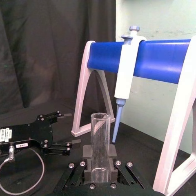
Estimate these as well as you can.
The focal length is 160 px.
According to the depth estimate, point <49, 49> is 71 cm from the camera.
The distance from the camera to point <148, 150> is 44 cm.
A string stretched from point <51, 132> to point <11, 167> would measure 16 cm.
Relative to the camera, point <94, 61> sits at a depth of 43 cm.
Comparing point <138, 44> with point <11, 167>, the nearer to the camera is point <138, 44>.
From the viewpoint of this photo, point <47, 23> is 66 cm away.
